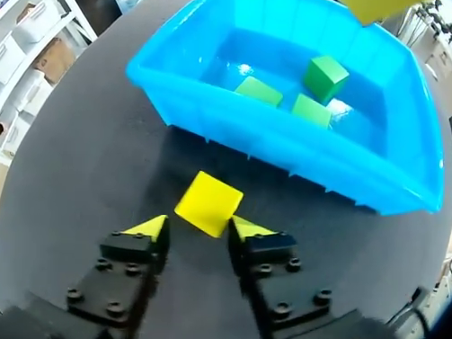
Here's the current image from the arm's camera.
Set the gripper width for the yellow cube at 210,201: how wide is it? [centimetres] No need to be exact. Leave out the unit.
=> 3
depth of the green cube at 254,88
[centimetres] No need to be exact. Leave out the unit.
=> 12
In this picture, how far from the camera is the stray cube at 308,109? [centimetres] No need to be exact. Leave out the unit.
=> 11
